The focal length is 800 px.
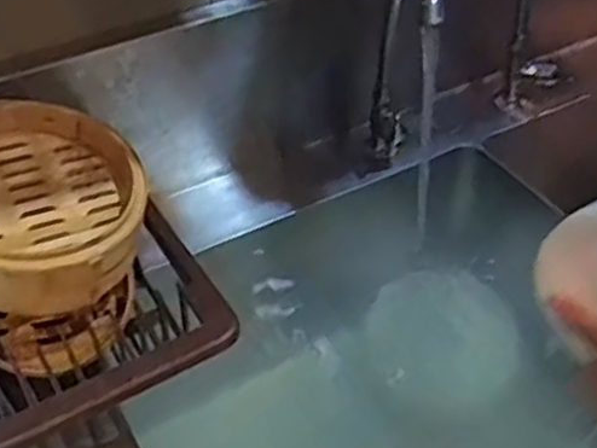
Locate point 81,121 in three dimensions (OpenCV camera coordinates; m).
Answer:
(-0.187, -0.089, 0.695)

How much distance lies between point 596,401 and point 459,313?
156 millimetres

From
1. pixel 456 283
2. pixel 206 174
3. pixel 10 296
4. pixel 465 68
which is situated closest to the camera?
pixel 10 296

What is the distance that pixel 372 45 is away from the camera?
871mm

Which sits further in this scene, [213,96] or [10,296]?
[213,96]

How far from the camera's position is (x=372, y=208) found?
1.04m

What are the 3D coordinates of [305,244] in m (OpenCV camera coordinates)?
(0.009, 0.029, 1.116)

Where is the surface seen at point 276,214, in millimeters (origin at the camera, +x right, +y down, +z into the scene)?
(-25, -11, 907)

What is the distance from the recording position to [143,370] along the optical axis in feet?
1.89

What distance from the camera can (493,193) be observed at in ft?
3.20

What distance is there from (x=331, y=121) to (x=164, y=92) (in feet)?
0.69

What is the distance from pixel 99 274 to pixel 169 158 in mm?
266

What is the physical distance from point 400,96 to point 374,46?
0.07 metres

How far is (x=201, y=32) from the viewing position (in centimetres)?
83.0

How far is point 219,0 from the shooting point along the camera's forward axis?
820mm

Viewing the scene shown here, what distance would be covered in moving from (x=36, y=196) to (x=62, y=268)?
104 millimetres

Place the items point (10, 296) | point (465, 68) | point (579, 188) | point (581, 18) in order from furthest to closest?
point (579, 188) → point (581, 18) → point (465, 68) → point (10, 296)

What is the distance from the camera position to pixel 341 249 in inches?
42.82

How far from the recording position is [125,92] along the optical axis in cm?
81.7

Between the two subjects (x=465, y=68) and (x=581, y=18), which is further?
(x=581, y=18)

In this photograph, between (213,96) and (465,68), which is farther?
(465,68)

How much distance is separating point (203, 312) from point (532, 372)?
0.37 metres

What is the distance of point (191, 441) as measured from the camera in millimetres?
823
